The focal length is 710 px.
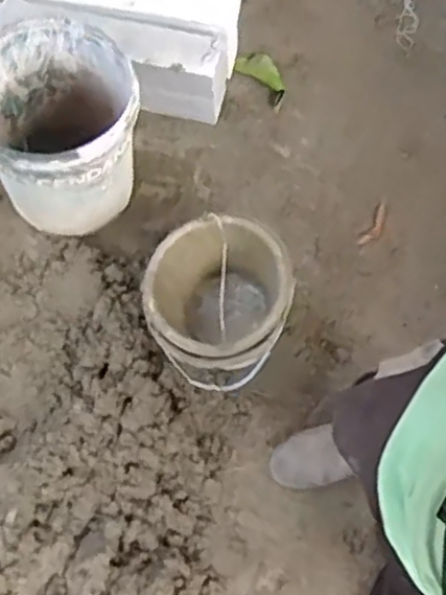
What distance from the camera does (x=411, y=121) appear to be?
165.0cm

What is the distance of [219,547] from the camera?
1.27 metres

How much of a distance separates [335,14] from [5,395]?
1.09m

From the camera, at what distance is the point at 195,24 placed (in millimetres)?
1397

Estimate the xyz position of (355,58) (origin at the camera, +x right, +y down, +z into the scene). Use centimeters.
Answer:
(31.3, -56.5, 161.5)

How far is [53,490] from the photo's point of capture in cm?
124.9

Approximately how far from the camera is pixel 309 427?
1.34 meters

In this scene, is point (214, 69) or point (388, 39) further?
point (388, 39)

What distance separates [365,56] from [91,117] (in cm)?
65.7

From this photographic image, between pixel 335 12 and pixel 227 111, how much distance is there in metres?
0.35

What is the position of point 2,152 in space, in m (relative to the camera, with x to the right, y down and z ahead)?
(-0.361, -0.239, 1.158)

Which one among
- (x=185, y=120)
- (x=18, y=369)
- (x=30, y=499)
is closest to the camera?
(x=30, y=499)

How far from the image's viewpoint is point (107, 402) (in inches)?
50.78

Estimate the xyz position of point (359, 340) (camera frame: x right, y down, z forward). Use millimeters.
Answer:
(280, 86, 1451)

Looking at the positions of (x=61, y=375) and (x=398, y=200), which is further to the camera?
(x=398, y=200)

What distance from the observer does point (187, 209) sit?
154.1 centimetres

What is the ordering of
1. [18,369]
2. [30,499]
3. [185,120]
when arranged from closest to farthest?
[30,499] → [18,369] → [185,120]

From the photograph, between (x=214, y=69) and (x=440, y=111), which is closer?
(x=214, y=69)

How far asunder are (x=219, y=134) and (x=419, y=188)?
450mm

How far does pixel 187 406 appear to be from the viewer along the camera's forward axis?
4.406 feet

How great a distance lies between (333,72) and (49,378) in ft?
3.08

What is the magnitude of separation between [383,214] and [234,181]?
331mm

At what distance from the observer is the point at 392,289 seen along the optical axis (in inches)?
57.31
